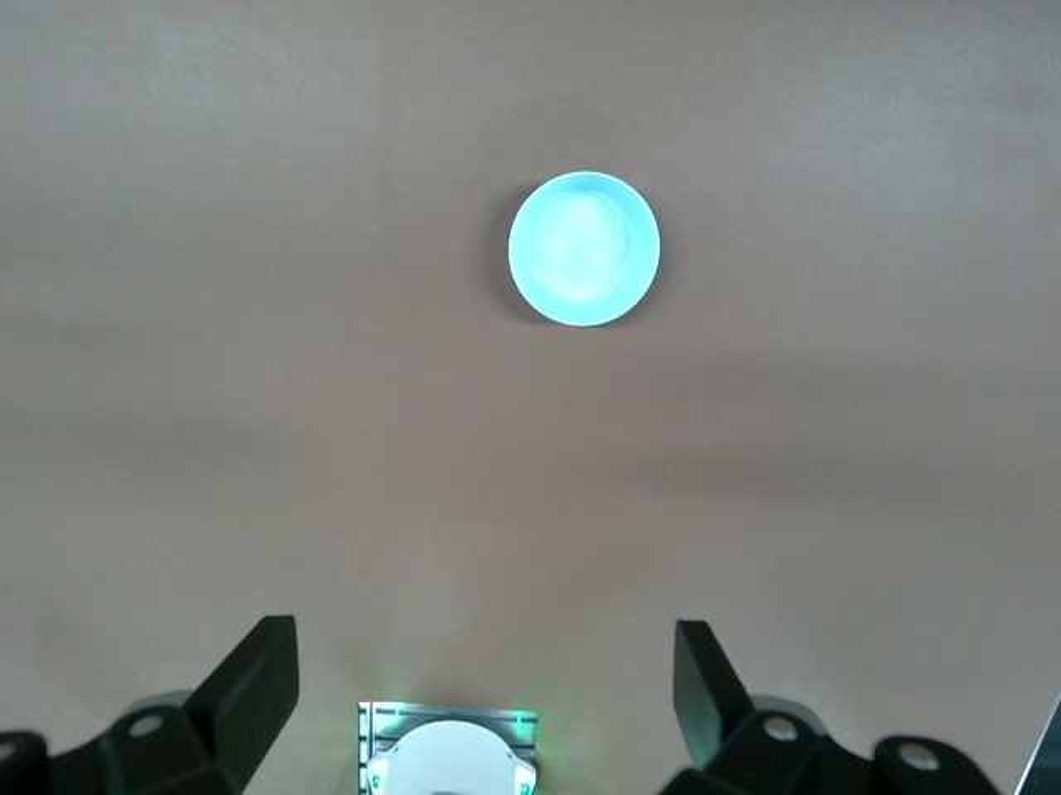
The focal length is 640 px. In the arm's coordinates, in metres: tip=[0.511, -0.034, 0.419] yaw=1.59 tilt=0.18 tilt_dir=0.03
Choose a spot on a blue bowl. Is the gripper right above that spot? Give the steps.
Blue bowl: at (584, 240)
Where the gripper would land: (515, 330)
Offset right in the picture ~ 0.060 m
Offset up in the picture ~ 0.076 m
Picture right, in the arm's axes = (cos(yaw), sin(yaw)) = (cos(1.59), sin(1.59)) = (-0.019, 1.000)
Picture up, in the arm's axes = (-sin(yaw), cos(yaw)) = (-1.000, -0.019)
Move = offset right * picture right + offset up * picture up = 0.060 * (-0.019, 1.000) + 0.076 * (-1.000, -0.019) = (-0.077, 0.059) m
New position = tip + move = (0.511, -0.034) + (-0.077, 0.059) = (0.434, 0.025) m
Distance to move = sqrt((-0.077)**2 + 0.059**2) = 0.097 m
Lined up (within 0.02 m)? 0.097 >= 0.02, so no
